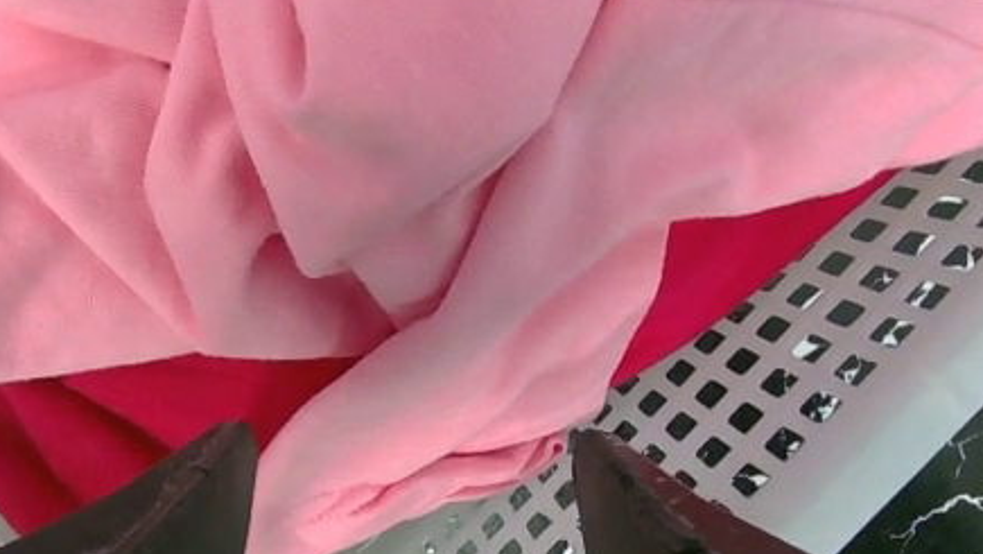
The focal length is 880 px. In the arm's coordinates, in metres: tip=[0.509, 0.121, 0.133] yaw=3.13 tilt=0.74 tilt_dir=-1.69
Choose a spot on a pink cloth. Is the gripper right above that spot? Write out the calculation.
Pink cloth: at (89, 78)
Where the gripper would land: (400, 414)
Gap right in the picture ≈ -0.054 m
Gap up in the picture ≈ 0.062 m
Picture right, in the arm's axes = (cos(yaw), sin(yaw)) = (cos(3.13), sin(3.13)) = (-1.000, 0.012)
Picture up, in the arm's axes = (-sin(yaw), cos(yaw)) = (-0.012, -1.000)
Move = gap right × picture right + gap up × picture up = -0.054 × (-1.000, 0.012) + 0.062 × (-0.012, -1.000) = (0.053, -0.063) m
Goal = tip + move = (0.509, 0.121) + (0.053, -0.063) = (0.562, 0.058) m
Length of the move = √(0.053² + (-0.063)²) = 0.082 m
Lined up (within 0.02 m)? 0.082 ≥ 0.02, so no
